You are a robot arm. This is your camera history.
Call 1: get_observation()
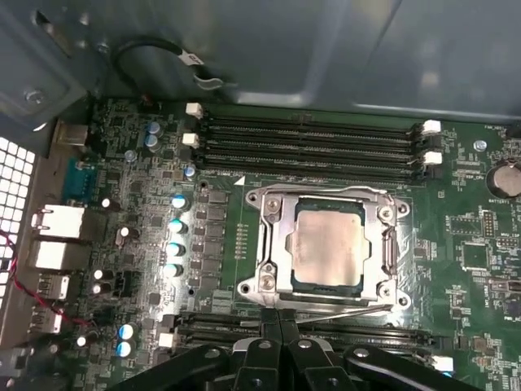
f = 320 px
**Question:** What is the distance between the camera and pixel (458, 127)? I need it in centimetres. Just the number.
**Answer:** 21

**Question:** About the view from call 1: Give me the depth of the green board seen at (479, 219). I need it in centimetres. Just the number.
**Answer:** 20

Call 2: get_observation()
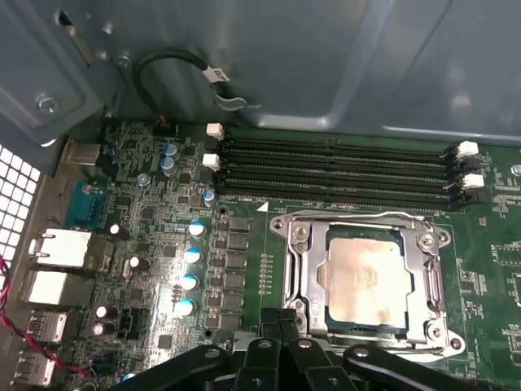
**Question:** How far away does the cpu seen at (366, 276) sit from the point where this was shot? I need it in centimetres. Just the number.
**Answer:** 17

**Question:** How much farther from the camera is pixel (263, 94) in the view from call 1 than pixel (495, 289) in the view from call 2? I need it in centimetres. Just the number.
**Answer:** 4

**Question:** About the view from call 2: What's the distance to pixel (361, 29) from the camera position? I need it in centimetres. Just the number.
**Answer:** 14

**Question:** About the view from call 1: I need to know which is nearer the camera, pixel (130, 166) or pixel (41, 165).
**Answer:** pixel (41, 165)

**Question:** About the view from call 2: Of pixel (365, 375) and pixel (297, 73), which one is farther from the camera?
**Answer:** pixel (297, 73)

